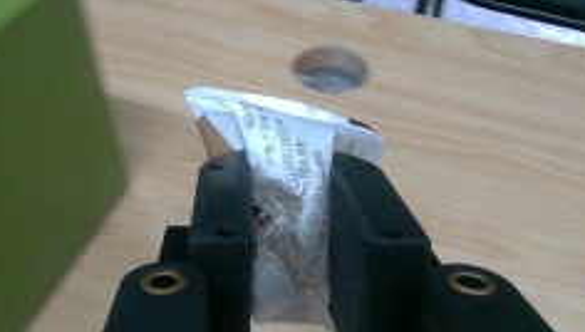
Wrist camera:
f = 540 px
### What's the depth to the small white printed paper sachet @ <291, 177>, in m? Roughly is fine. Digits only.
0.10

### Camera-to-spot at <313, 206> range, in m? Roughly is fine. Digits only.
0.10

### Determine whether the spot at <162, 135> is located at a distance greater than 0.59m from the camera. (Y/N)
N

